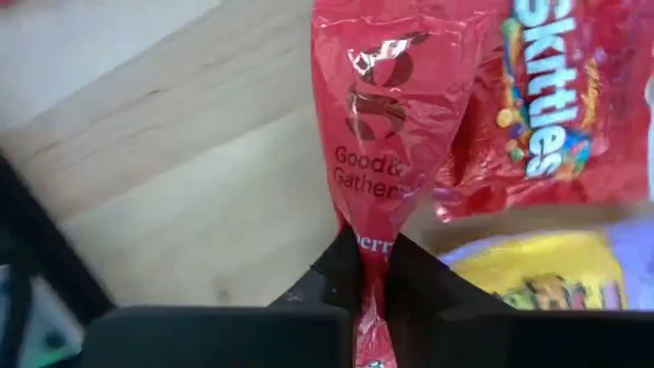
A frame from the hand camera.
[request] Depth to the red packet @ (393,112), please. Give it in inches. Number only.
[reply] 3.0
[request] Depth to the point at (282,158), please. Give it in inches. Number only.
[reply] 5.1
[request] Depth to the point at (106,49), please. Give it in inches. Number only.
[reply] 4.9
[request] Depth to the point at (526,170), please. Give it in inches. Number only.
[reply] 4.2
